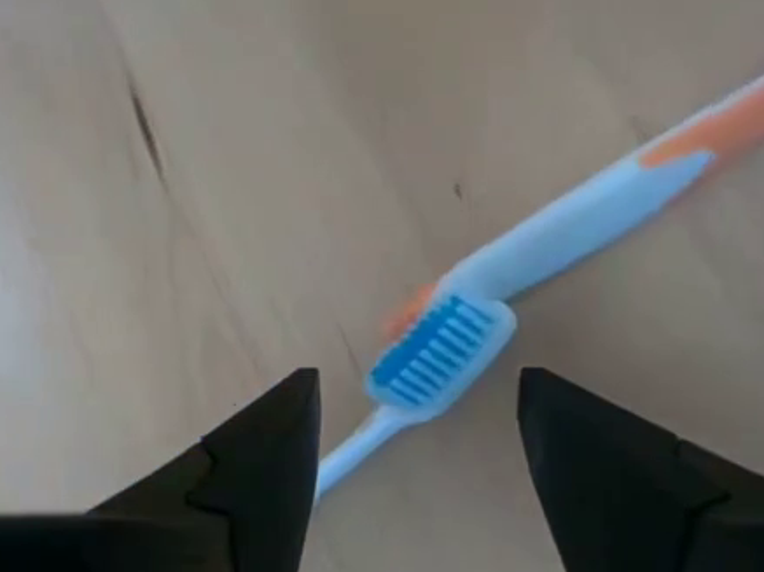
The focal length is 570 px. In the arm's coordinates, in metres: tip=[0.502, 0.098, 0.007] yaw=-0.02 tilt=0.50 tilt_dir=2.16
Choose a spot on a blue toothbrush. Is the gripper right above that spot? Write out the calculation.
Blue toothbrush: pixel (430, 357)
Spot straight below the gripper: (429, 391)
Offset right in the image ≈ 0.001 m
Offset up in the image ≈ 0.007 m
Image right, in the arm's axes = (cos(yaw), sin(yaw)) = (cos(-0.02), sin(-0.02)) = (1.000, -0.020)
Image up, in the arm's axes = (-sin(yaw), cos(yaw)) = (0.020, 1.000)
Move = offset right · image right + offset up · image up = 0.001 · (1.000, -0.020) + 0.007 · (0.020, 1.000) = (0.001, 0.007) m
Target = tip + move = (0.502, 0.098) + (0.001, 0.007) = (0.503, 0.105) m
Distance to move = √(0.001² + 0.007²) = 0.007 m
Lined up (within 0.02 m)? 0.007 < 0.02, so yes
